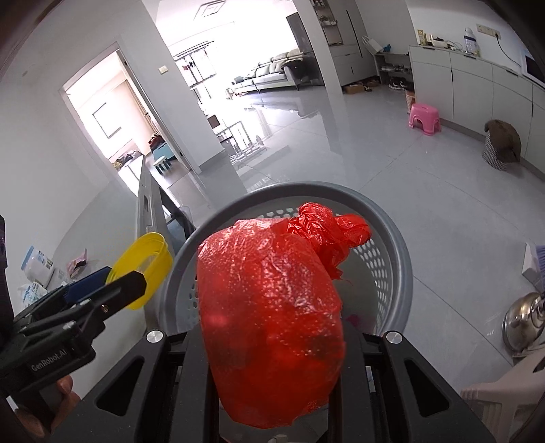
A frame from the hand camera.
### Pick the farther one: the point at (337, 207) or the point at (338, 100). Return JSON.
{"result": "point at (338, 100)"}

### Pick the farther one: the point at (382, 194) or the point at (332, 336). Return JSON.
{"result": "point at (382, 194)"}

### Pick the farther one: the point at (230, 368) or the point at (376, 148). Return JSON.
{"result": "point at (376, 148)"}

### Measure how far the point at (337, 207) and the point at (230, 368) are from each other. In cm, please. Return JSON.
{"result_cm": 22.3}

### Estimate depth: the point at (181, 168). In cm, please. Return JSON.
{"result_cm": 273.5}

